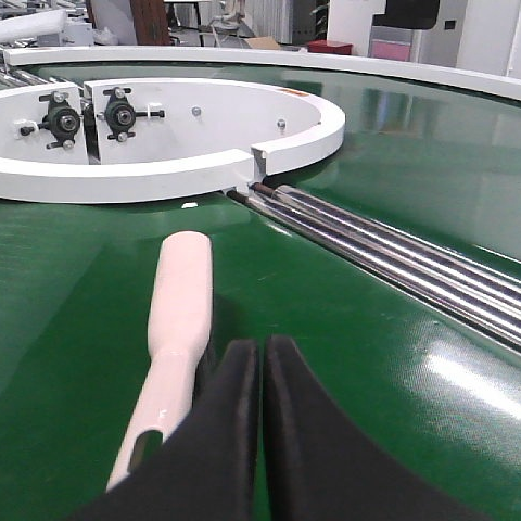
How far are the pincers' tips from the broom @ column 182, row 294 in centimetres? Answer in JSON.
Answer: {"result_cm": 22.1}
